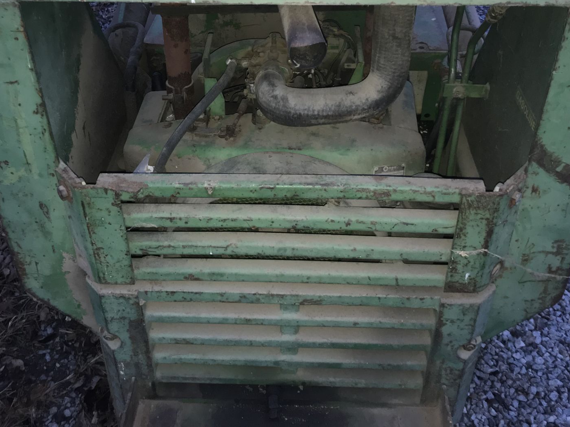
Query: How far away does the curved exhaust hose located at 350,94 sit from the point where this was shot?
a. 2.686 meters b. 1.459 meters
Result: b
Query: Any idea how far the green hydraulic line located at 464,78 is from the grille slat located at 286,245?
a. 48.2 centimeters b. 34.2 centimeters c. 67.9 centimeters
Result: a
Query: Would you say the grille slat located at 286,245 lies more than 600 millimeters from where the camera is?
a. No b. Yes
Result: b
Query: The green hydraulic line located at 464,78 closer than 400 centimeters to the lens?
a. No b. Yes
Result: b
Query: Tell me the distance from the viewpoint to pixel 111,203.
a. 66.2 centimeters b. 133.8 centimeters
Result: b
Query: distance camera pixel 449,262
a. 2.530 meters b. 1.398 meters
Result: b
